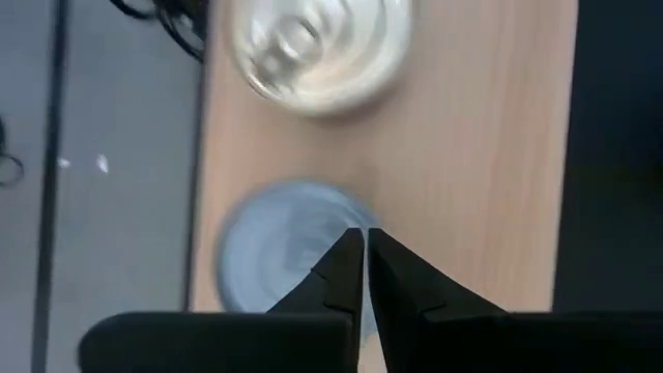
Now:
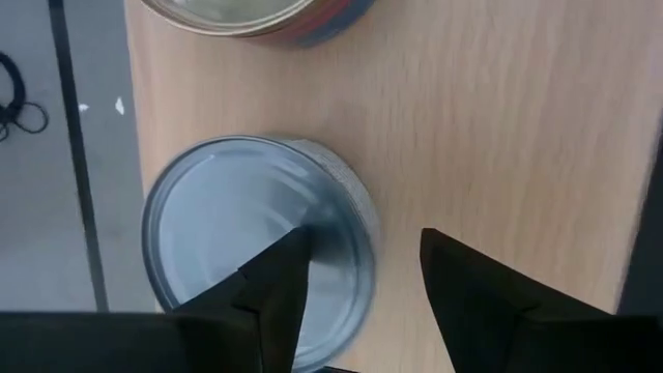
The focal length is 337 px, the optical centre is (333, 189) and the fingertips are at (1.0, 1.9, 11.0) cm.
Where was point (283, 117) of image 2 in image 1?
[316, 171]
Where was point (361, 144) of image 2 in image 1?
[373, 193]
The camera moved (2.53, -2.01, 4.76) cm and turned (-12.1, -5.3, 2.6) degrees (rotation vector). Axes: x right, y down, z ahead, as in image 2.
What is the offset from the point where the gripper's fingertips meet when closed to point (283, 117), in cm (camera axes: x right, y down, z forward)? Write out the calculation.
In image 1: (316, 171)
Lens distortion: small
Without the rotation = (316, 171) rotated by (12.1, 5.3, -2.6) degrees = (345, 98)
Parallax in x = 345 - 283 = 62 px
Pixels from centre = 345 - 333 = 12 px
Depth = (focal length * move right - pixels from centre * move ahead) / parallax = (337 * 2.53 - 12 * 4.76) / 62 = (852.61 - 57.12) / 62 = 795.49 / 62 = 12.8 cm
Right of the camera = (x - centre x) * depth / focal length = (283 - 333) * 12.8 / 337 = -1.9 cm
Down from the camera = (y - centre y) * depth / focal length = (117 - 189) * 12.8 / 337 = -2.7 cm
Offset = (right, down, depth) - fingertips = (-1.9, -2.7, 12.8) - (1.0, 1.9, 11.0) = (-2.9, -4.6, 1.8) cm
Between the fingers? no
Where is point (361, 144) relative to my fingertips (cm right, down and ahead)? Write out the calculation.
In image 1: (373, 193)
Lens distortion: small
Without the rotation = (373, 193) rotated by (12.1, 5.3, -2.6) degrees = (405, 118)
Parallax in x = 405 - 361 = 44 px
Pixels from centre = 405 - 333 = 72 px
Depth = (focal length * move right - pixels from centre * move ahead) / parallax = (337 * 2.53 - 72 * 4.76) / 44 = (852.61 - 342.72) / 44 = 509.89 / 44 = 11.6 cm
Right of the camera = (x - centre x) * depth / focal length = (361 - 333) * 11.6 / 337 = 1.0 cm
Down from the camera = (y - centre y) * depth / focal length = (144 - 189) * 11.6 / 337 = -1.5 cm
Offset = (right, down, depth) - fingertips = (1.0, -1.5, 11.6) - (1.0, 1.9, 11.0) = (0.0, -3.4, 0.6) cm
Between the fingers? no
